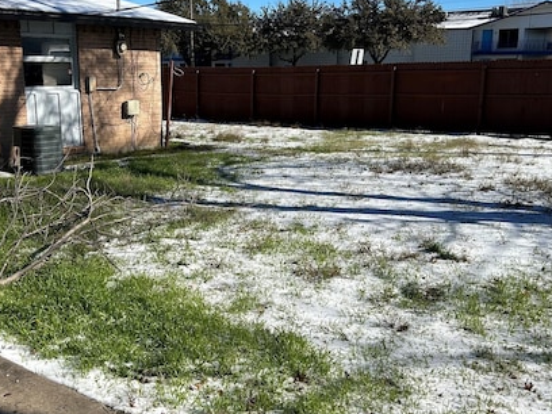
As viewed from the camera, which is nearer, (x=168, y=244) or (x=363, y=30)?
(x=168, y=244)

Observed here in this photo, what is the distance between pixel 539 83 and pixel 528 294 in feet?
45.0

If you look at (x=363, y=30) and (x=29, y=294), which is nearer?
(x=29, y=294)

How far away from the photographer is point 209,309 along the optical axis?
4.40 meters

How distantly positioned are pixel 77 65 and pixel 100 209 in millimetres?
6473

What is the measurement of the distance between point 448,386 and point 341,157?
942 cm

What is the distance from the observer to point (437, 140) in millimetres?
16050

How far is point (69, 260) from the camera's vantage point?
546cm

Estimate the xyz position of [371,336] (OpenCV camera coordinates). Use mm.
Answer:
(635, 865, 4068)

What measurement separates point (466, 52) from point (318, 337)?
5193cm

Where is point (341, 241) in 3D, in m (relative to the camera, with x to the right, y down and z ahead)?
(0.67, 0.36, 6.28)

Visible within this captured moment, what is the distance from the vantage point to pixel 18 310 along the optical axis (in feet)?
14.3

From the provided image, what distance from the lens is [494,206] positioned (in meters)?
7.93

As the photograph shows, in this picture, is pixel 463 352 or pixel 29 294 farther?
pixel 29 294

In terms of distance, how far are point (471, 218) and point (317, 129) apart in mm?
12907

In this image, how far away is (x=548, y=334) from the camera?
4.12 meters

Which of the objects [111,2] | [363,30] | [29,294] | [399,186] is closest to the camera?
[29,294]

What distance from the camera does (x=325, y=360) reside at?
3687 millimetres

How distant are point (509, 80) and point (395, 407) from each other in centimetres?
1592

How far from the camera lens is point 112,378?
3.46 metres

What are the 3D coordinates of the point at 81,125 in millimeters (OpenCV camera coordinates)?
(-4169, -1757, 12703)

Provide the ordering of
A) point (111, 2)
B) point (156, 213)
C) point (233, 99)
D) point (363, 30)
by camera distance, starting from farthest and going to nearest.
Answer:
1. point (363, 30)
2. point (233, 99)
3. point (111, 2)
4. point (156, 213)

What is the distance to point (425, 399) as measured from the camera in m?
3.28
